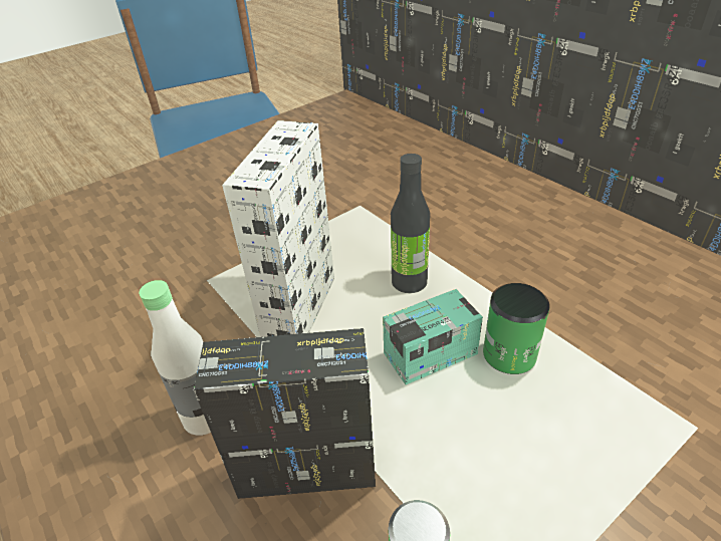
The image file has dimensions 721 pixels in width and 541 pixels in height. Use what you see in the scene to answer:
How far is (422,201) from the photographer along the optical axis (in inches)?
30.88

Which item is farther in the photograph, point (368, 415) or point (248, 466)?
point (248, 466)

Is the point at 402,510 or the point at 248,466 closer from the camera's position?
the point at 402,510

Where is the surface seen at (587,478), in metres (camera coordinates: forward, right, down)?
(0.628, 0.263, 0.240)

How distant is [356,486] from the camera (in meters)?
0.627

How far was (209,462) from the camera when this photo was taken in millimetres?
665

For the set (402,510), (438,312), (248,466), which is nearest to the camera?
(402,510)

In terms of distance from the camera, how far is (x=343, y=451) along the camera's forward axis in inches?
22.68

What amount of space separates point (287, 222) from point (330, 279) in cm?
23.7

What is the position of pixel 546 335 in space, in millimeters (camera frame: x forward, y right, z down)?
(796, 274, 96)

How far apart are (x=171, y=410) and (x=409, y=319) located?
34.8cm

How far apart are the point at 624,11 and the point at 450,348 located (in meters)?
0.609

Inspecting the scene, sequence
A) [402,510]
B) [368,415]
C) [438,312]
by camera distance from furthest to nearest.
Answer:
[438,312]
[368,415]
[402,510]

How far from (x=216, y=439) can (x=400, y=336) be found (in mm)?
269

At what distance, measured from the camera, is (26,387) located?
768mm

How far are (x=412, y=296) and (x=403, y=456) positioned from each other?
28.4cm

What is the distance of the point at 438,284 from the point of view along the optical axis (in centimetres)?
89.2

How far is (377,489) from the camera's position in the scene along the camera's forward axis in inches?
24.80

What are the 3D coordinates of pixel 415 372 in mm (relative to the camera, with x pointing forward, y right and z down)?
(732, 74, 139)

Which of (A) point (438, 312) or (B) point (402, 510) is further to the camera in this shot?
(A) point (438, 312)

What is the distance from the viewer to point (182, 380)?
62.3cm

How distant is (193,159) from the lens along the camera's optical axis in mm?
1273

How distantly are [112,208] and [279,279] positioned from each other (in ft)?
2.022
